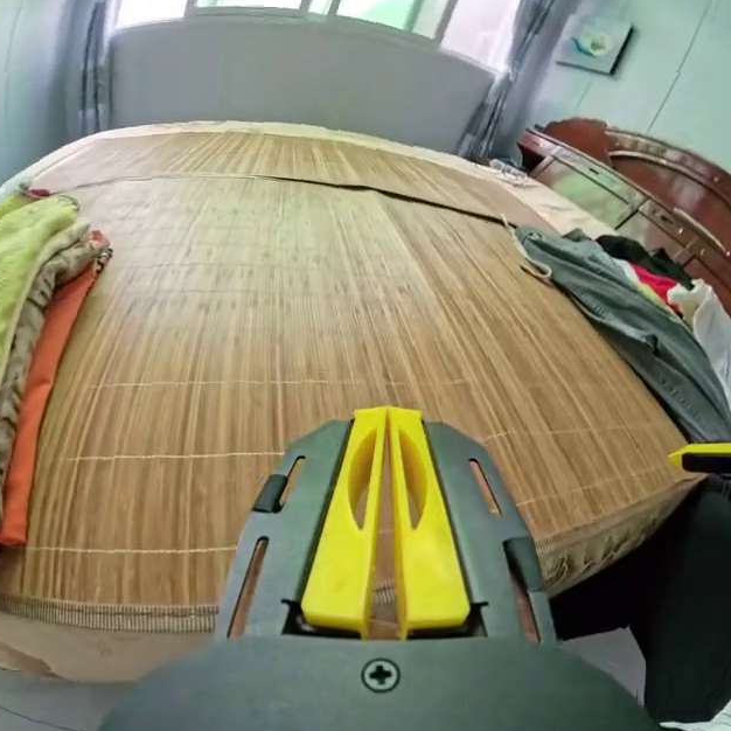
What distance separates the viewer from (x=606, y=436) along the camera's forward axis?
0.377m

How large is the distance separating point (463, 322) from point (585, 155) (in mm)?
1954

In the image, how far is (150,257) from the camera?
430 mm

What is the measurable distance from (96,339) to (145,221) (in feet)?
1.091

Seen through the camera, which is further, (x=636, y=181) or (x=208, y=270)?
(x=636, y=181)

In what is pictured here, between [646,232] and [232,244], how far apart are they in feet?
5.540

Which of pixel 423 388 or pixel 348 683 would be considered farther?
pixel 423 388

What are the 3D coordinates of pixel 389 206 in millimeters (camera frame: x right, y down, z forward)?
(55, -393, 770)

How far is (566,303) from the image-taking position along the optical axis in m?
0.654

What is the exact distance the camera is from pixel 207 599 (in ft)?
0.554

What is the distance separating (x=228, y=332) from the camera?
1.150ft

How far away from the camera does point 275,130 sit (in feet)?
4.272

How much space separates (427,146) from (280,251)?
246.7 centimetres

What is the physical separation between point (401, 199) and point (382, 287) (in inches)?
19.23

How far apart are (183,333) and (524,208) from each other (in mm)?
1425

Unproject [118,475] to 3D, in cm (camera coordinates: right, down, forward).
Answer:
(-20.0, 7.9, 21.1)

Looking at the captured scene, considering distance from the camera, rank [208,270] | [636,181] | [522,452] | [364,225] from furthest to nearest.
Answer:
[636,181] > [364,225] > [208,270] > [522,452]

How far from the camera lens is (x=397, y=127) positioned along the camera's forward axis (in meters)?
2.155

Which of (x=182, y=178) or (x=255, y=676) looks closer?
(x=255, y=676)

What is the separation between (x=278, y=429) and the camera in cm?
27.9

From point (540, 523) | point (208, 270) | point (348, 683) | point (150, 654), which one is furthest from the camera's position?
point (208, 270)

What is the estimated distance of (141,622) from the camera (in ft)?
0.470

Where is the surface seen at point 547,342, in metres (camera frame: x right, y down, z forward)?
(0.298, -0.046, 0.498)
